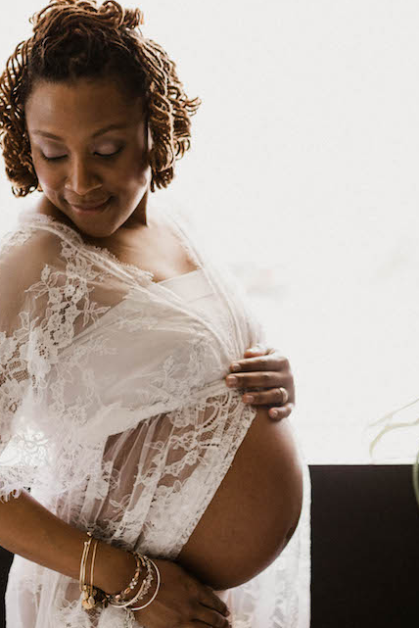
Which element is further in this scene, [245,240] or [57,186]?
[245,240]

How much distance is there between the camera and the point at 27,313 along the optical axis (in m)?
1.30

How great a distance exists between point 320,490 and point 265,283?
0.51 metres

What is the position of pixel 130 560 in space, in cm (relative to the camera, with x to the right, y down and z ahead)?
(-10, 33, 131)

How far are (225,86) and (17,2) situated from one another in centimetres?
48

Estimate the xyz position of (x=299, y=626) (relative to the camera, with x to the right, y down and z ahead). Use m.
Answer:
(0.14, 0.50, 1.60)

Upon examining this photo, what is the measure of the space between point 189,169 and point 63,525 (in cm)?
111

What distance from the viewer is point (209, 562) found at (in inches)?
55.2

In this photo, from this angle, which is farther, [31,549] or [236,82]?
[236,82]

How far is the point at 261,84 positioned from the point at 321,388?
0.68 meters

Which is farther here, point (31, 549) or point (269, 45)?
point (269, 45)

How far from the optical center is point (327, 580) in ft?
6.47

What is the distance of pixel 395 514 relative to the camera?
1.98 m

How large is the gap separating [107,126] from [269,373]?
1.34ft

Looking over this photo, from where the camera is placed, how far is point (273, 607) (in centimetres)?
160

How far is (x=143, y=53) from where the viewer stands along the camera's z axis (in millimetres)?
1398

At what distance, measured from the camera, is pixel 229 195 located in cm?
224

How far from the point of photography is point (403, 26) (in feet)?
7.14

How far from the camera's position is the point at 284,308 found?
7.35 ft

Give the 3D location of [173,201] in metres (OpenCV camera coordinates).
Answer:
(-0.06, -0.19, 1.71)

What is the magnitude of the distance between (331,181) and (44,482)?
109 centimetres
